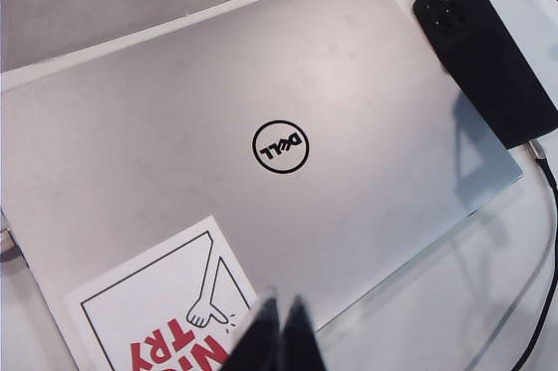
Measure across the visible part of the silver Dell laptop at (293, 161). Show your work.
True size ≈ 32.1 cm
Opposite edges: (26, 257), (465, 100)
Size in pixels = √((465 − 26)² + (257 − 100)²) = 466 px
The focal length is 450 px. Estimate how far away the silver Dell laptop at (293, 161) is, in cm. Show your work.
Distance from the camera = focal length × true size / size in pixels = 450 × 32.1 / 466 = 31.0 cm
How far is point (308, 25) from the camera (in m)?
0.363
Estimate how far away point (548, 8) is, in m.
0.476
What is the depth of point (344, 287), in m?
0.291
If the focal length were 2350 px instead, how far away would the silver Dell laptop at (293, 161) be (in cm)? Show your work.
Distance from the camera = focal length × true size / size in pixels = 2350 × 32.1 / 466 = 161.9 cm
